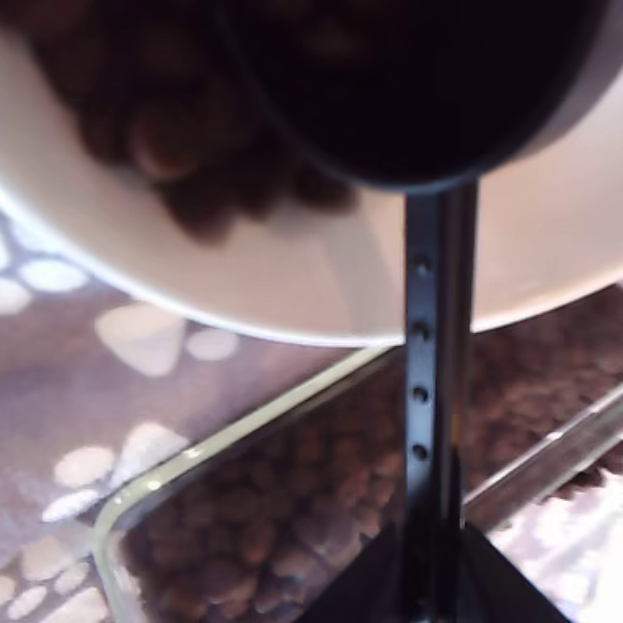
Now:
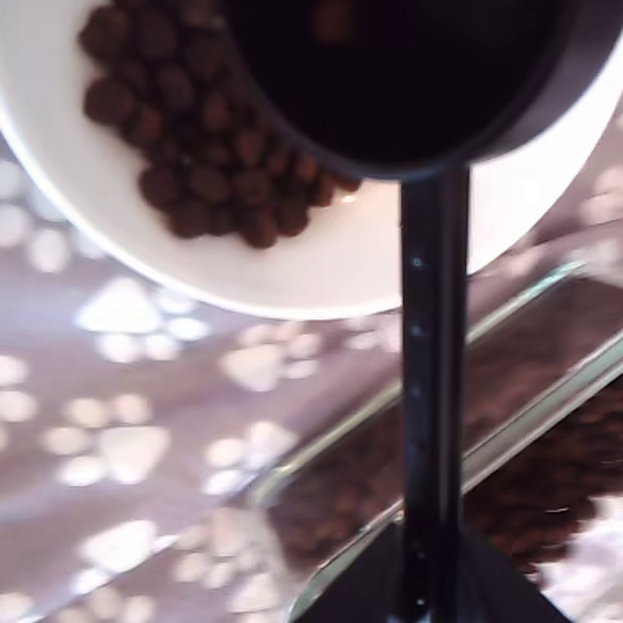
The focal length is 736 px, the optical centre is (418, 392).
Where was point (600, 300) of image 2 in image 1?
[608, 310]
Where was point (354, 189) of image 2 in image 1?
hidden
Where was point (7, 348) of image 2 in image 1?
out of view
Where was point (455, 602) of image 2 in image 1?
on the gripper
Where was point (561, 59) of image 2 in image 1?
on the gripper
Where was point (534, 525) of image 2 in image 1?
hidden
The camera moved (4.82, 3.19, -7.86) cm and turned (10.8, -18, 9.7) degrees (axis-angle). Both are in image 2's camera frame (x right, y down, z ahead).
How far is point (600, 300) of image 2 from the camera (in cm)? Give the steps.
Match in image 1: (608, 310)
Lens distortion: small
With the camera's turn undone = (608, 310) rotated by (-10.8, 18, -9.7) degrees = (875, 391)
Shift in x = 875 - 600 = 275 px
Pixels from centre = 875 - 418 = 457 px
Depth = (focal length * move right - pixels from centre * move ahead) / shift = (736 * 4.82 - 457 * (-7.86)) / 275 = (3547.52 - (-3592.02)) / 275 = 7139.54 / 275 = 26.0 cm
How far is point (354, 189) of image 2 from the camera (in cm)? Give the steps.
Match in image 1: hidden, so can't triangulate
Depth by eye ≈ 18.7 cm
